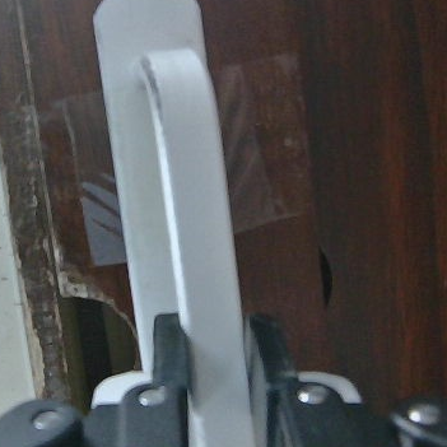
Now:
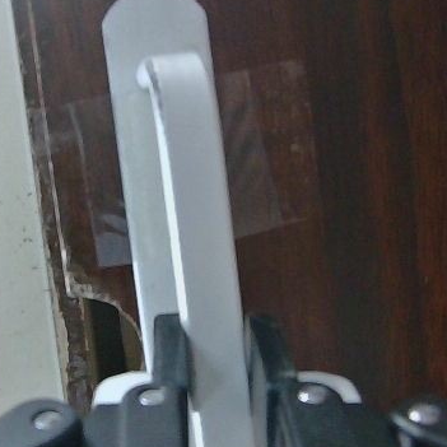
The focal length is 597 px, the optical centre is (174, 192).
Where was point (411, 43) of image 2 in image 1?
[432, 16]
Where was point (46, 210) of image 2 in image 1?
[15, 213]
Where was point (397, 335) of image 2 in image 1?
[414, 346]
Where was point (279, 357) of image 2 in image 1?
on the gripper
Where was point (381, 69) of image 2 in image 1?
[397, 46]
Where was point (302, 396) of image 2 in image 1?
on the gripper
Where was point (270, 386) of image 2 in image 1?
on the gripper
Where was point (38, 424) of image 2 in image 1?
on the gripper
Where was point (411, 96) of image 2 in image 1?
[431, 77]
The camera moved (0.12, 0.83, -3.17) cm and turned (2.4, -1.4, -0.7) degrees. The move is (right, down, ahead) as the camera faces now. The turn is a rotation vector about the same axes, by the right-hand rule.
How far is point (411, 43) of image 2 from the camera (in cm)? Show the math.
Same point in image 1: (432, 16)
Lens distortion: small
With the camera's turn undone = (432, 16) rotated by (-2.4, 1.4, 0.7) degrees = (448, 44)
Disparity in x = 448 - 411 = 37 px
Pixels from centre = 448 - 174 = 274 px
Depth = (focal length * move right - pixels from centre * move ahead) / disparity = (597 * 0.12 - 274 * (-3.17)) / 37 = (71.64 - (-868.58)) / 37 = 940.22 / 37 = 25.4 cm
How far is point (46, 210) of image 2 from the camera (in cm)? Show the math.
Same point in image 1: (15, 213)
Lens distortion: small
With the camera's turn undone = (15, 213) rotated by (-2.4, 1.4, 0.7) degrees = (30, 236)
Disparity in y = 236 - 210 = 26 px
Pixels from centre = 236 - 192 = 44 px
Depth = (focal length * move down - pixels from centre * move ahead) / disparity = (597 * 0.83 - 44 * (-3.17)) / 26 = (495.51 - (-139.48)) / 26 = 634.99 / 26 = 24.4 cm
